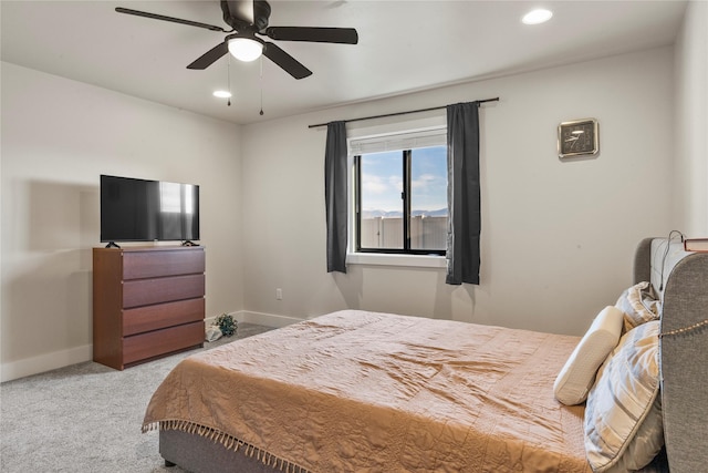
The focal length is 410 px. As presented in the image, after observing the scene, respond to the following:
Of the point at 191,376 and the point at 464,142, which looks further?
the point at 464,142

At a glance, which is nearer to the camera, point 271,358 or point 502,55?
point 271,358

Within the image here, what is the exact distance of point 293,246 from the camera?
4934 millimetres

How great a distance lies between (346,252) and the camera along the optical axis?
4496mm

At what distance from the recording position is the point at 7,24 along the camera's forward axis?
2.70 meters

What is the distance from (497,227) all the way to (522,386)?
223 cm

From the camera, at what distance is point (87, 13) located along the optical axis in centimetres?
256

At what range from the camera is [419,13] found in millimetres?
2582

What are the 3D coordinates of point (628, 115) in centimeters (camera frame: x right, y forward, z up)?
(213, 315, 94)

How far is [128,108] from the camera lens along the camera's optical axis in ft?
13.5

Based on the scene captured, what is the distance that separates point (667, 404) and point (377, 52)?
2.87 meters

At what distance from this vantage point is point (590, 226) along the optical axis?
10.8 ft

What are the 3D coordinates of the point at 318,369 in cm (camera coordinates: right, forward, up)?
(-17, 187, -61)

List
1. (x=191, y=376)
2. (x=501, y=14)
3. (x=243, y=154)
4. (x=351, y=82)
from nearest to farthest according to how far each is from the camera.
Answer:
(x=191, y=376) → (x=501, y=14) → (x=351, y=82) → (x=243, y=154)

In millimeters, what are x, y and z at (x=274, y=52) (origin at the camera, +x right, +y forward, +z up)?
(-485, 2490, 1126)

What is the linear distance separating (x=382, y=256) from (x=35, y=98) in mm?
3425

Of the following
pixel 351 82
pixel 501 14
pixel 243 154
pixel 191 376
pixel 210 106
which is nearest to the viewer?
pixel 191 376

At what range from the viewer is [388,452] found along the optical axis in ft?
4.54

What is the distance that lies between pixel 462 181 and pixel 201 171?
3046 mm

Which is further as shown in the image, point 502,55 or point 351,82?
point 351,82

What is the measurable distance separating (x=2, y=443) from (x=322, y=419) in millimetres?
2083

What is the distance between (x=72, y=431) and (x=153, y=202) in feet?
6.94

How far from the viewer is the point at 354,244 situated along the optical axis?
4637mm
